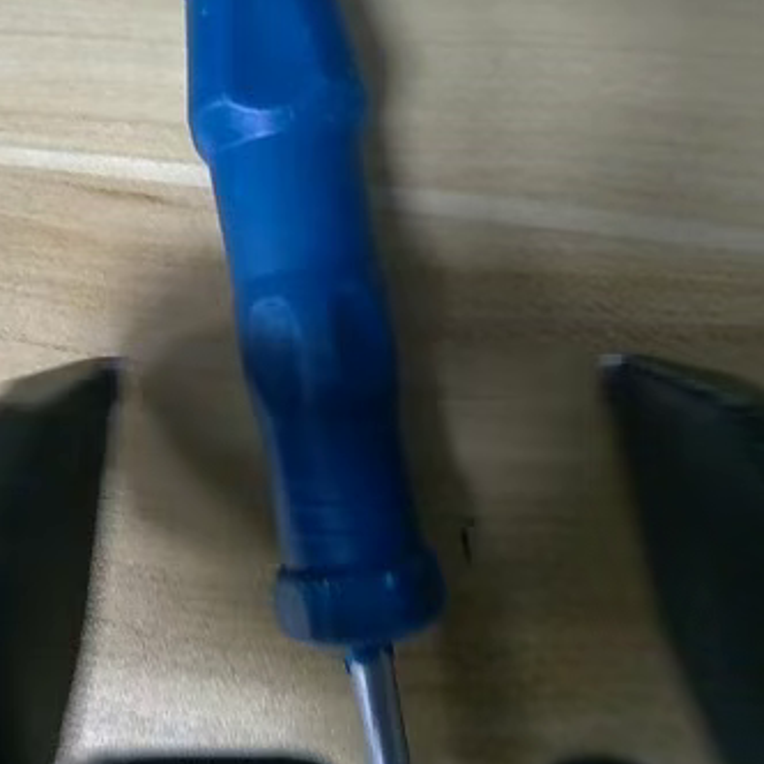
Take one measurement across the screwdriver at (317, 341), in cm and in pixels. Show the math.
True size ≈ 1.8 cm
Edge pixels: (239, 356), (393, 327)
Size in the image = √((393 − 239)² + (356 − 327)²) = 157 px
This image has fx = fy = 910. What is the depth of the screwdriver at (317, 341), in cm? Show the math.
Distance = focal length × true size / size in the image = 910 × 1.8 / 157 = 10.4 cm
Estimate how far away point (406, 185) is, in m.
0.119
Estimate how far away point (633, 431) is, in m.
0.095
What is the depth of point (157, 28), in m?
0.129
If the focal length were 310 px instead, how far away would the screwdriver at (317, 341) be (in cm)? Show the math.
Distance = focal length × true size / size in the image = 310 × 1.8 / 157 = 3.6 cm
